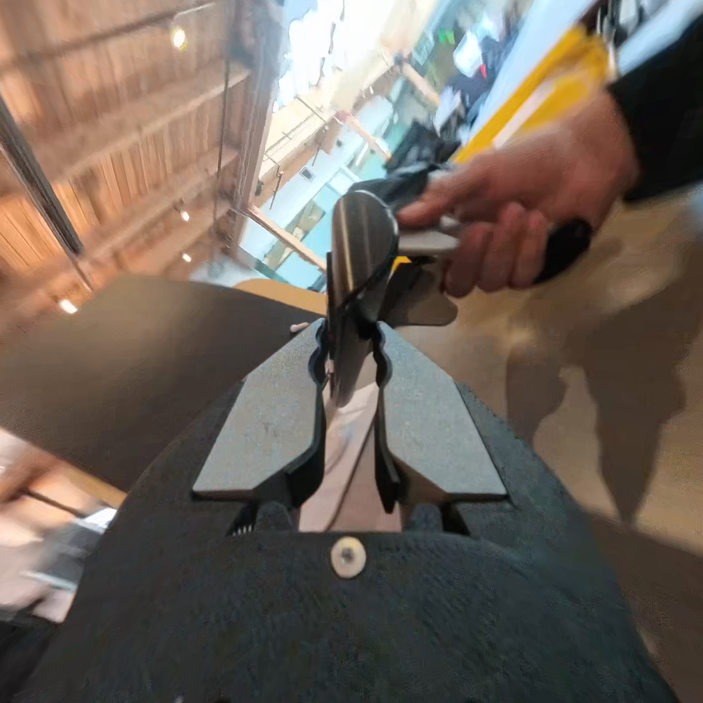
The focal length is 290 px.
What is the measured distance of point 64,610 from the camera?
134.9 centimetres

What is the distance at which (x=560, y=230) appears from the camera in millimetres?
187

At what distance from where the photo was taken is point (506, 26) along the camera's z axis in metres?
4.163

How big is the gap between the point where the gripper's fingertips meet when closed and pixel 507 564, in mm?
118

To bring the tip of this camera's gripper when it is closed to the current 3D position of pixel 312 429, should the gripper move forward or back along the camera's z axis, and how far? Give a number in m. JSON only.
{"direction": "back", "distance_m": 0.074}

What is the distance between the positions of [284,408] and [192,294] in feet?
1.481

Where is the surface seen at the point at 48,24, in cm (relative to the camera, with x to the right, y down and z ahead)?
(-215.3, -232.2, 209.3)

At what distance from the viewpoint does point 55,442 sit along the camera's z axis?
302mm

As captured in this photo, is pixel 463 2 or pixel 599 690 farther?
pixel 463 2

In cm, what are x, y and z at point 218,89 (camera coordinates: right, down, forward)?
(-161.4, -318.5, 358.6)

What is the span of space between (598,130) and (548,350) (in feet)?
0.460

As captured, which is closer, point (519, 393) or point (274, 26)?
point (519, 393)

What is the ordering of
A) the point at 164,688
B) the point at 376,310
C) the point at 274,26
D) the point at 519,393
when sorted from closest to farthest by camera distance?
the point at 164,688 → the point at 376,310 → the point at 519,393 → the point at 274,26

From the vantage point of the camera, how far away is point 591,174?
0.179 metres

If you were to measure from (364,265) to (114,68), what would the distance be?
165.96 inches

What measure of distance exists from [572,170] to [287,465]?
23.4 cm

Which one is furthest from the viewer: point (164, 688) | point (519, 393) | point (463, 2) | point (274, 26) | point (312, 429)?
point (463, 2)

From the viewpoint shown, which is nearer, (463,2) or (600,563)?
(600,563)

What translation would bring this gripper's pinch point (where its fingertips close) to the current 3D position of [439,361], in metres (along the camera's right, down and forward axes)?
(0.106, 0.027, 0.200)

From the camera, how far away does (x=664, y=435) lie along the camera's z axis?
0.460 ft

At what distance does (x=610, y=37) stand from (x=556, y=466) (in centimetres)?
117.3

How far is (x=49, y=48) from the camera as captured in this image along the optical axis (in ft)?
7.157

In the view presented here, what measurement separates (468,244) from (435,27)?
22.732 feet

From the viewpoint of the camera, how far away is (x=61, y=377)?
363 millimetres

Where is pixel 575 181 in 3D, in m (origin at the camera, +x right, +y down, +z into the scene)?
(0.139, -0.105, 0.183)

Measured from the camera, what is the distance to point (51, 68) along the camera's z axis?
7.429 ft

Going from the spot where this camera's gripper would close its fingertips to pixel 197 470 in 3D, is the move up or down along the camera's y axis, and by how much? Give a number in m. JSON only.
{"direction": "down", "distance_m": 0.042}
